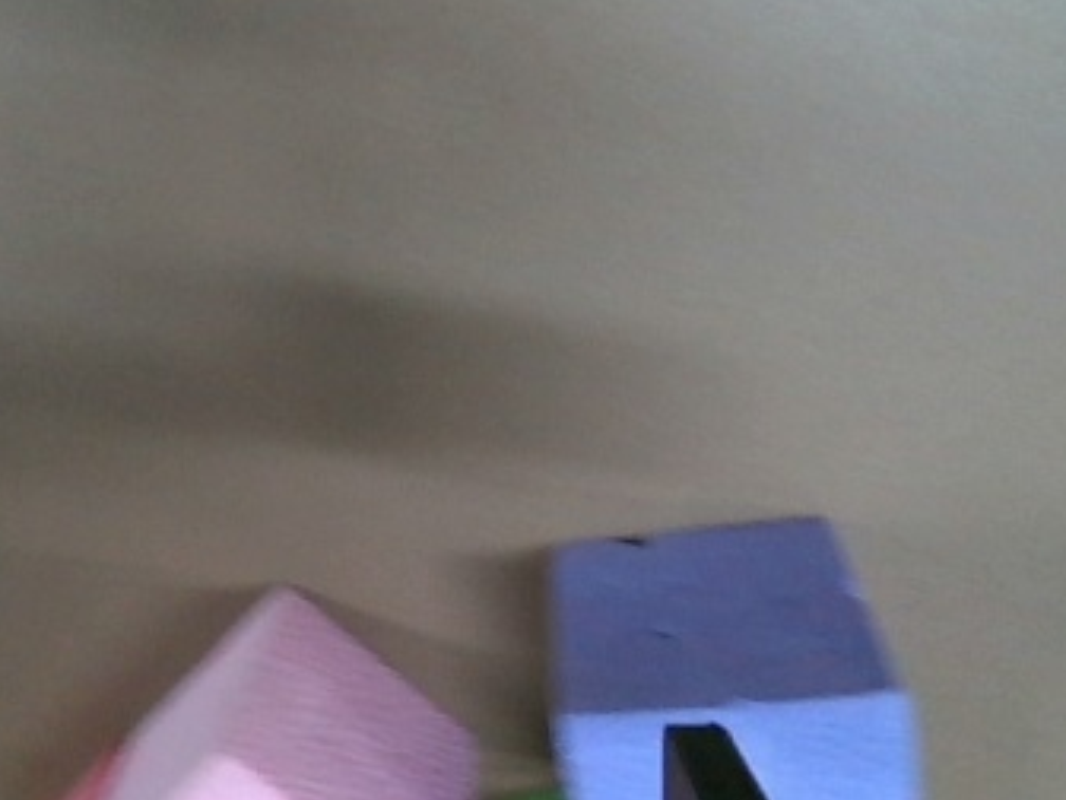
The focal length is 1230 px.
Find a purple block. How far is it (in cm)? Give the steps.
Location: (740, 630)
Opposite edges: (558, 764), (914, 721)
Apparent size = √((914 - 558)² + (764 - 721)²) = 359 px
Real size ≈ 6.2 cm
Distance = focal length × real size / apparent size = 1230 × 6.2 / 359 = 21.2 cm
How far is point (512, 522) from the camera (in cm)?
26.8
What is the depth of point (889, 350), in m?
0.244
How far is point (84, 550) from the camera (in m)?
0.283
